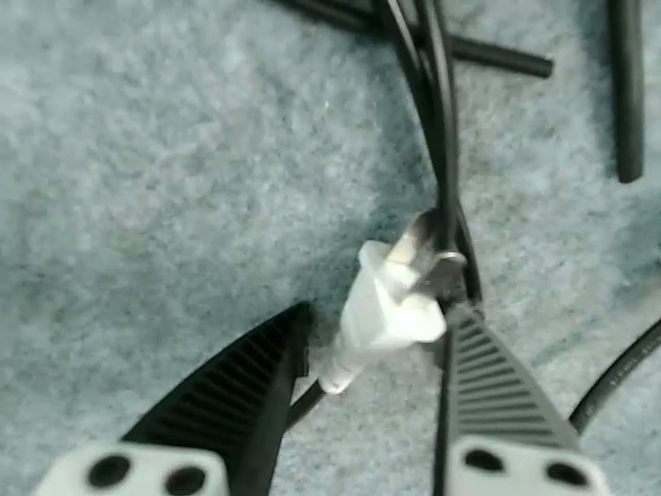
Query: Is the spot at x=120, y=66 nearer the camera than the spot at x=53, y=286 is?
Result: Yes
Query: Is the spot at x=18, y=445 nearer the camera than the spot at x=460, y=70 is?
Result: No
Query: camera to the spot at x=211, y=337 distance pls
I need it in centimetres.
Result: 10.1
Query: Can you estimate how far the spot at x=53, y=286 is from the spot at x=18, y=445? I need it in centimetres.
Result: 5.4
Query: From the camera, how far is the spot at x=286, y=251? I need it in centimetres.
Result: 9.0
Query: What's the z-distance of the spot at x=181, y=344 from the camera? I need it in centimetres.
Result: 10.1
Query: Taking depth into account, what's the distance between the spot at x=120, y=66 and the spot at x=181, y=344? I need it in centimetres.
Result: 5.7
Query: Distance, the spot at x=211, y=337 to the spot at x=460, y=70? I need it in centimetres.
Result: 7.1
